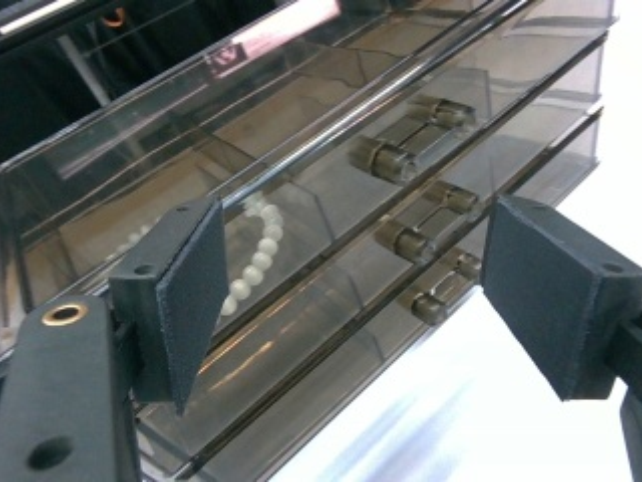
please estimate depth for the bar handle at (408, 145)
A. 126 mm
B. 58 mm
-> A
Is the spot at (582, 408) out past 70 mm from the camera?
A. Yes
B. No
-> A
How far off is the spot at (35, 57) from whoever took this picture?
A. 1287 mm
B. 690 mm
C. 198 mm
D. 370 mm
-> A
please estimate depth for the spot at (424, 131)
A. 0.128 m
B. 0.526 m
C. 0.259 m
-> A
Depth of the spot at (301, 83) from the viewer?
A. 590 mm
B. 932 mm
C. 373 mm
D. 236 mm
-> D
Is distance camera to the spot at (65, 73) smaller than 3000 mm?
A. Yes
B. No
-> A
